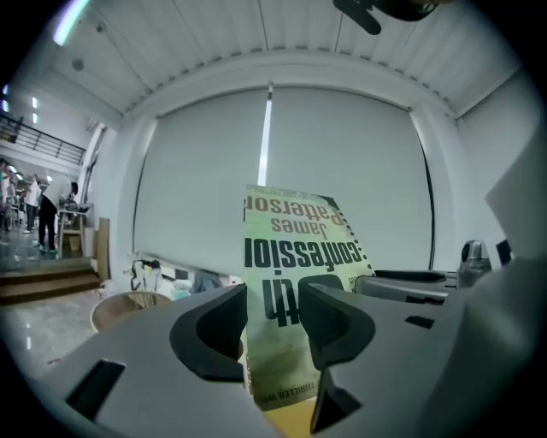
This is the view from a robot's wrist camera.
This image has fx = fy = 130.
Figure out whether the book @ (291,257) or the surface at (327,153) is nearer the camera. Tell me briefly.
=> Closer: the book @ (291,257)
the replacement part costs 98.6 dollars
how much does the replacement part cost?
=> the replacement part costs 98.6 dollars.
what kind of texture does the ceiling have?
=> ridged, with long parallel lines
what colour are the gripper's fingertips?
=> the gripper's fingertips are black.
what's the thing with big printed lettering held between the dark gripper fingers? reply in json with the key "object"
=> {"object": "book"}
